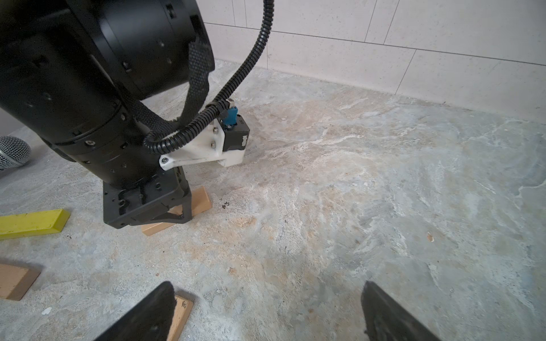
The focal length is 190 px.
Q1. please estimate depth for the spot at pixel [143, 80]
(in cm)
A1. 12.5 cm

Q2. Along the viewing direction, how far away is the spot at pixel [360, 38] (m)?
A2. 0.394 m

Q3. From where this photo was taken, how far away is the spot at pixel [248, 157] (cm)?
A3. 32.8 cm

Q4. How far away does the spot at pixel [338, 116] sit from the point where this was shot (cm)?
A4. 38.0 cm

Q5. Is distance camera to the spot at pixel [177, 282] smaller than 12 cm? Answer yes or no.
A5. no

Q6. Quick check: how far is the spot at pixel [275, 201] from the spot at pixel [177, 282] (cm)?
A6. 15.0 cm

